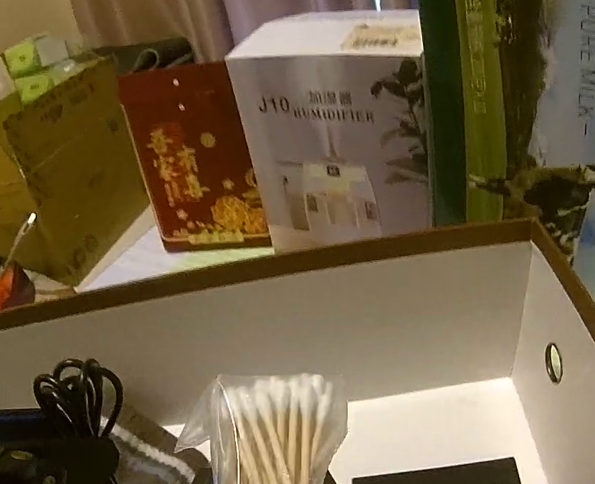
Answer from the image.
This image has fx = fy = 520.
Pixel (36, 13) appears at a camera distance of 60.3in.
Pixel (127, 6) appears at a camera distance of 61.2in.
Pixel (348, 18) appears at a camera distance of 13.9in.
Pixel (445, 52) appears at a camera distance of 10.7in.
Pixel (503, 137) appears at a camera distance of 11.2in.
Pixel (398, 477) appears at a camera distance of 8.7in.
